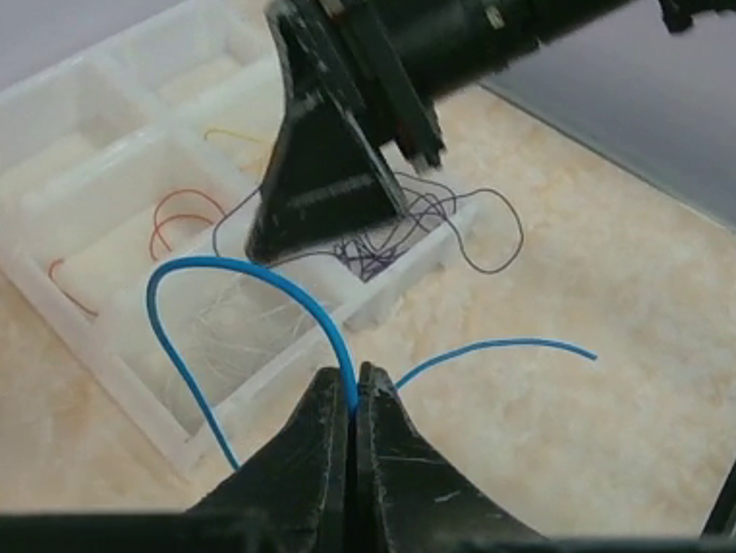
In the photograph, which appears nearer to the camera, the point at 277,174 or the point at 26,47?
the point at 277,174

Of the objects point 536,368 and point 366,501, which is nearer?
point 366,501

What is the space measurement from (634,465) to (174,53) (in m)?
0.570

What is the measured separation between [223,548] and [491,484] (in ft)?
1.941

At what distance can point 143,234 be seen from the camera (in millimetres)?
677

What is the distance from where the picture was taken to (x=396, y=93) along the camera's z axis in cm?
30.8

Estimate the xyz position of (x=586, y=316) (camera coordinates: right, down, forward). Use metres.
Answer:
(0.200, 0.037, 0.698)

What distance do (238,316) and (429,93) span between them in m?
0.366

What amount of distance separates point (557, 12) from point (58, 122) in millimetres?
539

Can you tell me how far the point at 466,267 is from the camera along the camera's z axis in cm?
71.0

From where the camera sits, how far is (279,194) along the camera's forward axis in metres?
0.326

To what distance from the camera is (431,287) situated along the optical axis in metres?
0.692

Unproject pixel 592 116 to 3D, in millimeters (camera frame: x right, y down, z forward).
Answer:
(250, -178, 850)

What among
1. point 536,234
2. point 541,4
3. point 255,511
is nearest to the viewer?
point 255,511

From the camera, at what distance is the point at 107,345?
0.566 metres

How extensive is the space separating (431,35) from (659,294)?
499 mm

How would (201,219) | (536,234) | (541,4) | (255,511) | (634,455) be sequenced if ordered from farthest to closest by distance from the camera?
(536,234) > (201,219) > (634,455) > (541,4) > (255,511)

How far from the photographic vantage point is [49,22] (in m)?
0.705

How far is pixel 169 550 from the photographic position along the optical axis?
1.30 inches

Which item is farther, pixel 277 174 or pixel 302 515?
pixel 277 174

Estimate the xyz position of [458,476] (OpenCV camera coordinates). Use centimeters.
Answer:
(1.1, 2.4, 9.0)

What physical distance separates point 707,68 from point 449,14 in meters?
0.553

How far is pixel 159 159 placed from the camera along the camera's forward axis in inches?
25.32
